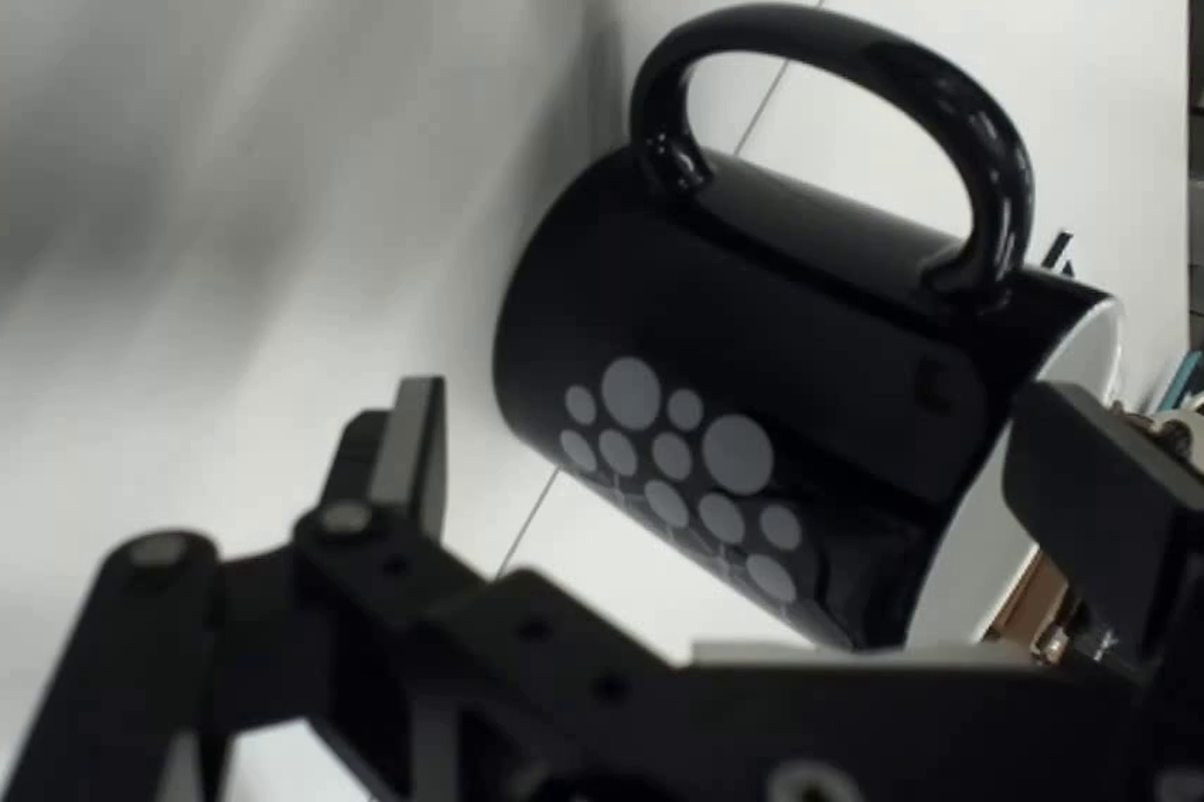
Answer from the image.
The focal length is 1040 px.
Input: Not the length, the width: how wide is the glossy black cup at pixel (766, 354)?
Output: 0.097 m
